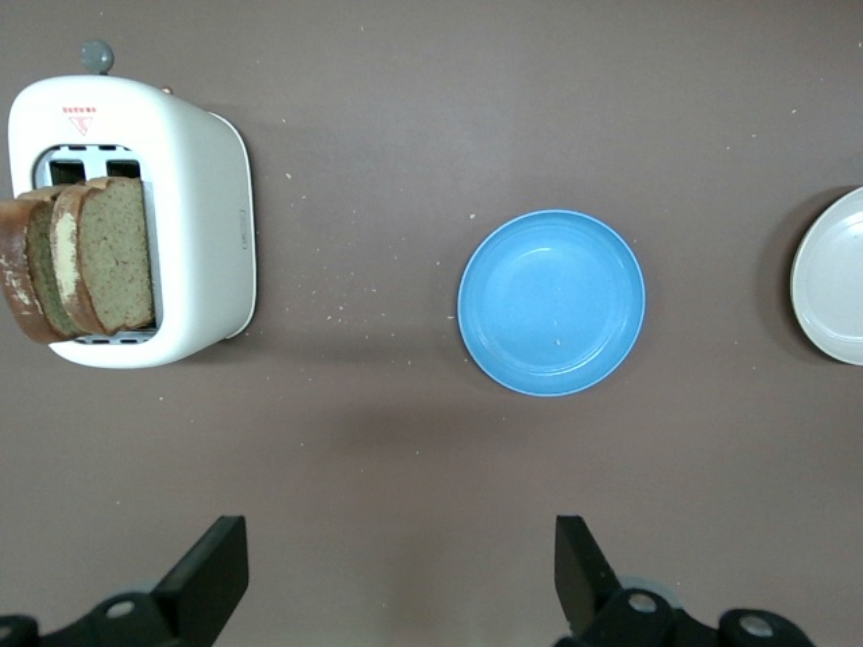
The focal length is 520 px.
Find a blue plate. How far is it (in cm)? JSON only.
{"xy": [553, 283], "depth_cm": 56.2}
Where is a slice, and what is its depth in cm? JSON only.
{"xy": [97, 223], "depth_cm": 34.1}
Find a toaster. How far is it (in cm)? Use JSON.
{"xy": [82, 127], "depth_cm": 37.7}
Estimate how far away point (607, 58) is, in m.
0.525
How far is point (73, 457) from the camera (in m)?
0.598
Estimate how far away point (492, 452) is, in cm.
60.4
